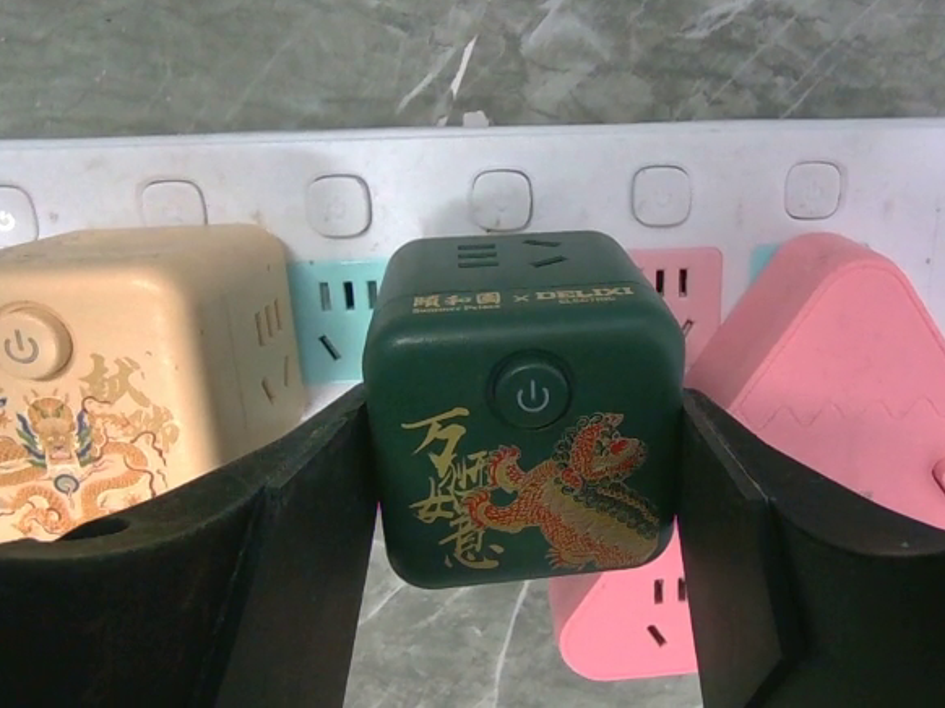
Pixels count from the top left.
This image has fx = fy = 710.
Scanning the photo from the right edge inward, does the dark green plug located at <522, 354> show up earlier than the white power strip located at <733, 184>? no
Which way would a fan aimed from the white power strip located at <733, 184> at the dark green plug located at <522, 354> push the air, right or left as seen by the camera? left
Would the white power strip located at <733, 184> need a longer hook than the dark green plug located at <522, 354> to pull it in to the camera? yes
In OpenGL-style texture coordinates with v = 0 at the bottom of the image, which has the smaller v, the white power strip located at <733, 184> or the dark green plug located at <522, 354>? the dark green plug
